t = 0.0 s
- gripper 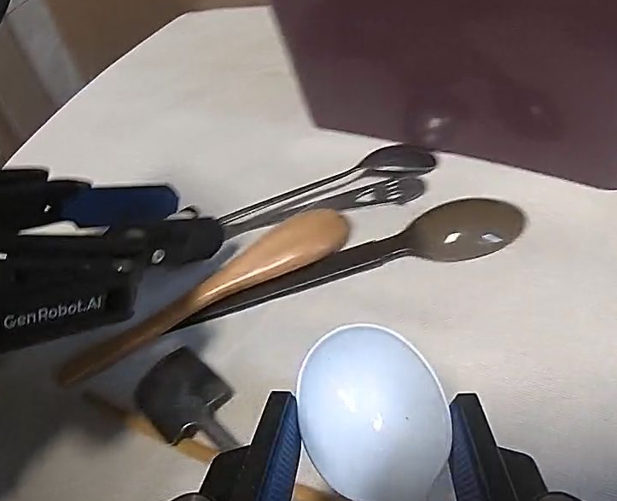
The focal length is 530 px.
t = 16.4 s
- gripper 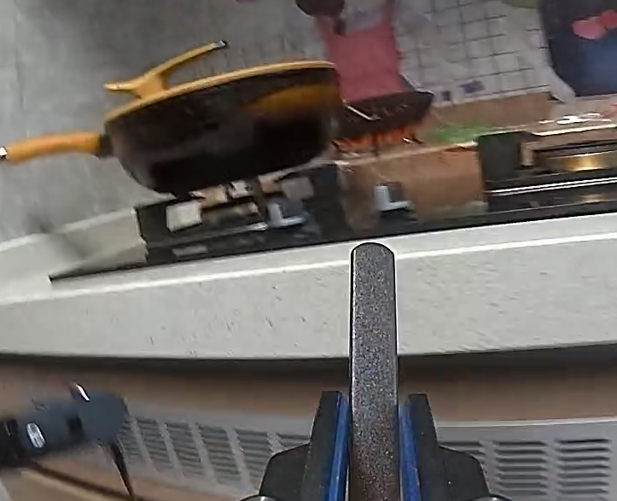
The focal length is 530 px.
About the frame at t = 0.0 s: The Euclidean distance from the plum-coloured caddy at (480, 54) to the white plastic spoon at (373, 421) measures 14.6 centimetres.
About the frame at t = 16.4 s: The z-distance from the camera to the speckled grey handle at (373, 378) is 12.2 centimetres.
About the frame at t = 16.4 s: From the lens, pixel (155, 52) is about 103.6 centimetres away.
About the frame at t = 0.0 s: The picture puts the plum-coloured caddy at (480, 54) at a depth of 19.0 centimetres.
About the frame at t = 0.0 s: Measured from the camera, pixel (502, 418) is 15.2 centimetres away.
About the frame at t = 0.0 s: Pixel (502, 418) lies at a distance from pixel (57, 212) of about 19.2 centimetres.
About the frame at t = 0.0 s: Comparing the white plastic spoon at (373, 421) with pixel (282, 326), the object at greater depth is pixel (282, 326).
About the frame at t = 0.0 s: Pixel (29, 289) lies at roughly 13.4 centimetres from the camera.
